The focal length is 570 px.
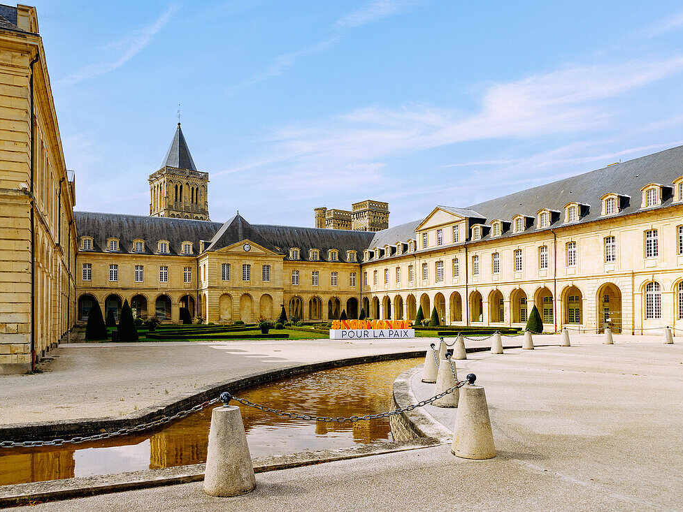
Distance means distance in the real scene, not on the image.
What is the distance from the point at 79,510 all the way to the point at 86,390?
6845 mm

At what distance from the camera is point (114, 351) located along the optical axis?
20.2 meters

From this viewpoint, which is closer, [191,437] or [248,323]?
[191,437]

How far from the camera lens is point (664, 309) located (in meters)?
28.9

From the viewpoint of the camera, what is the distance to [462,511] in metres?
4.06

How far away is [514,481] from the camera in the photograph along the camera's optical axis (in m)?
4.71

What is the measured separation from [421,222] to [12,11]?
3763cm

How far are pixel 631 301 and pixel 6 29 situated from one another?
3015 centimetres

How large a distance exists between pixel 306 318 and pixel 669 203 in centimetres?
3465

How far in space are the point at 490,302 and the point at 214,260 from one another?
2289cm

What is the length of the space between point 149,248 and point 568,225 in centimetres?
3488

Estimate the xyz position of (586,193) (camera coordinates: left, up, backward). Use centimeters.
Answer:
(-1519, 391, -3531)

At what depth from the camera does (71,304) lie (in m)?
40.4

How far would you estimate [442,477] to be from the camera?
15.9ft

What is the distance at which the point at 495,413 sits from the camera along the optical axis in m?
7.64

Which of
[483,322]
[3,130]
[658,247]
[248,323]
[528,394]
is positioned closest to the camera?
[528,394]

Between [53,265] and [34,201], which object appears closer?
[34,201]

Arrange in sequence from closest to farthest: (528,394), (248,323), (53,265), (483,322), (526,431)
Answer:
(526,431)
(528,394)
(53,265)
(483,322)
(248,323)

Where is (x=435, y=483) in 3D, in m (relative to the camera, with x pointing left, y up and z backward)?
(-0.78, -1.88, -4.69)

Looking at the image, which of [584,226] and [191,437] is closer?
[191,437]

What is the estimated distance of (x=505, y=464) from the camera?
521cm

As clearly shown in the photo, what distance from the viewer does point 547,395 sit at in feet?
30.5

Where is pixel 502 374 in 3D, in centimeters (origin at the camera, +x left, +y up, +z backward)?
(-349, -257, -1231)
